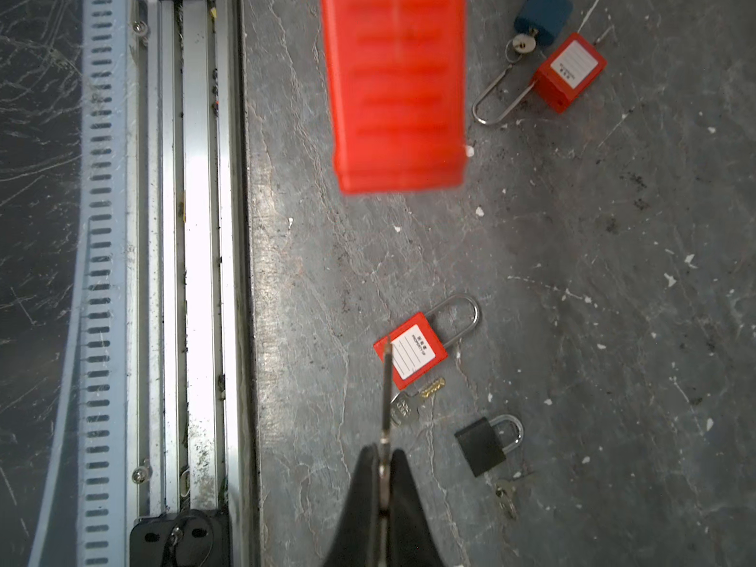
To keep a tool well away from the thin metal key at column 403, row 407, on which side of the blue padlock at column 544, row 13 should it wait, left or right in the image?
Right

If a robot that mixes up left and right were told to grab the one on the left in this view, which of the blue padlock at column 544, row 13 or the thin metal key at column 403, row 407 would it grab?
The blue padlock

